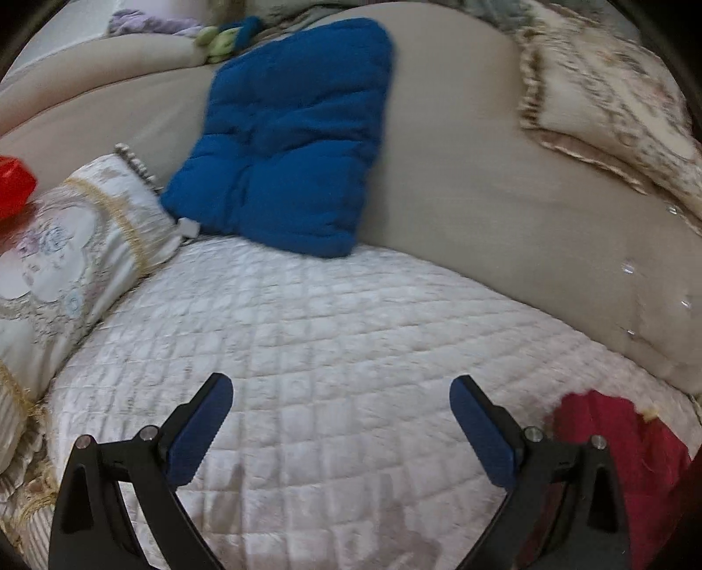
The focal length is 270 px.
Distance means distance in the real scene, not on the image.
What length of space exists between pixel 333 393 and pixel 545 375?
23.8 centimetres

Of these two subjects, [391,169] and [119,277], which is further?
[391,169]

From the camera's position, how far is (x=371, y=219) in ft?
1.559

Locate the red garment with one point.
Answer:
(623,443)

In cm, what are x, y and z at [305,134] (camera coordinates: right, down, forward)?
(-5.4, -26.3, 36.5)

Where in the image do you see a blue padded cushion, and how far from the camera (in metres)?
(289, 145), 0.391 metres

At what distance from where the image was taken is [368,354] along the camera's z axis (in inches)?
10.34

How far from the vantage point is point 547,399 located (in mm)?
205

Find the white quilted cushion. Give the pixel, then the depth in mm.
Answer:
[342,342], 276 mm

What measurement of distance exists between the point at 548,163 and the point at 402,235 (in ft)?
0.924

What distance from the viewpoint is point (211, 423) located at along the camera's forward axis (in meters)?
0.086

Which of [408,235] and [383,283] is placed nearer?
[383,283]

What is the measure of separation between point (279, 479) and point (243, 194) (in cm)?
44.9

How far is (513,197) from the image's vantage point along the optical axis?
0.309 metres

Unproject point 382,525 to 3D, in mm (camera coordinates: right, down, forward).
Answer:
(30, 157, 137)

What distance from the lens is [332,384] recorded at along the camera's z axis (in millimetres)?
235

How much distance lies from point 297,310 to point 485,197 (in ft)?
1.032

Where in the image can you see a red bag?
(13, 184)

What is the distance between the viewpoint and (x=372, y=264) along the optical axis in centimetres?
40.1

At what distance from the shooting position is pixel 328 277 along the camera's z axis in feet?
1.208

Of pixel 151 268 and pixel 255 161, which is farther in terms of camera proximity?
pixel 255 161

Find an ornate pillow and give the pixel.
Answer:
(74, 246)
